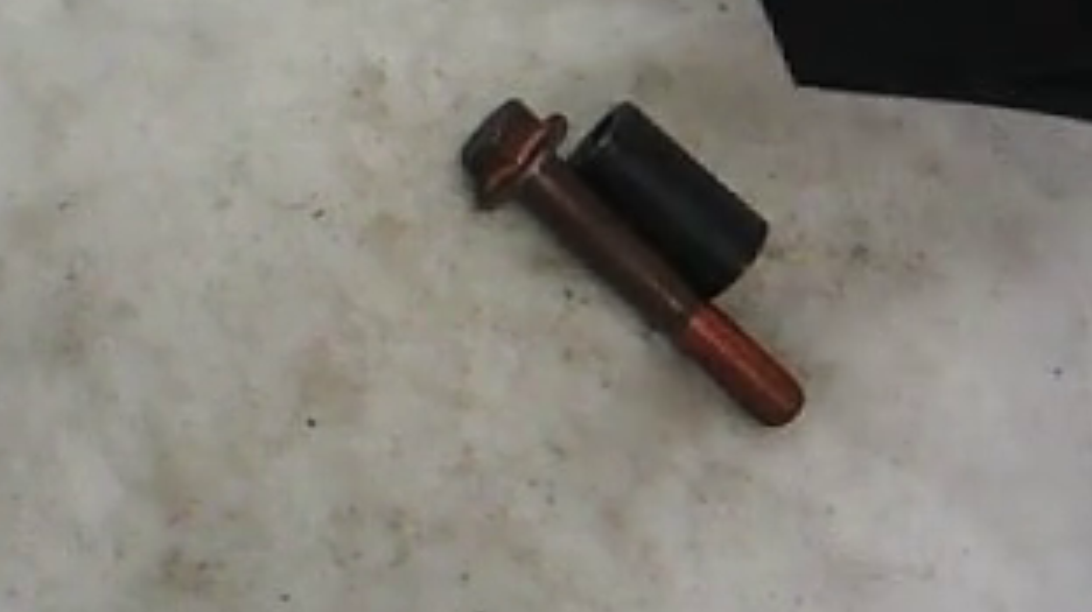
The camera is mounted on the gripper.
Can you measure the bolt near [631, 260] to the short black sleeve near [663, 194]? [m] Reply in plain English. The distance of the bolt near [631, 260] from the short black sleeve near [663, 194] is about 0.012 metres.
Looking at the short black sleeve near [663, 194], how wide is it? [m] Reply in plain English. Side to side, the width of the short black sleeve near [663, 194] is about 0.016 metres.
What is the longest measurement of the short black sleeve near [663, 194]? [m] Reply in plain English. The object referred to as the short black sleeve near [663, 194] is roughly 0.035 metres long.
